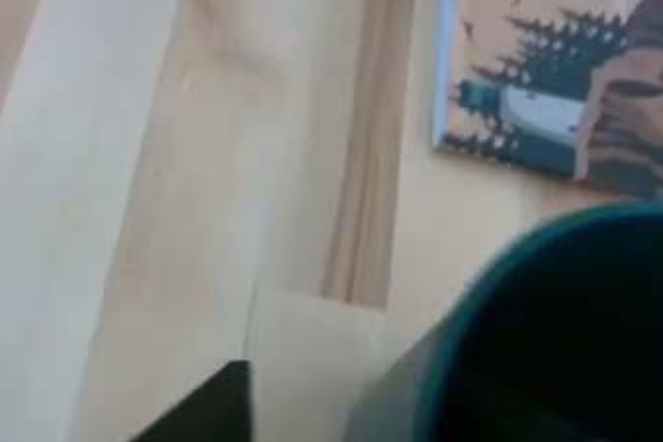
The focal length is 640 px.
Query: From the tips of the fingers, how far forward along the approach axis is the teal cup? Roughly is fine. Write numbers in words.
Result: two centimetres
Query: how far is the teal cup off the gripper centerline, left or right? Roughly is fine. Write numbers in words.
Result: right by seven centimetres
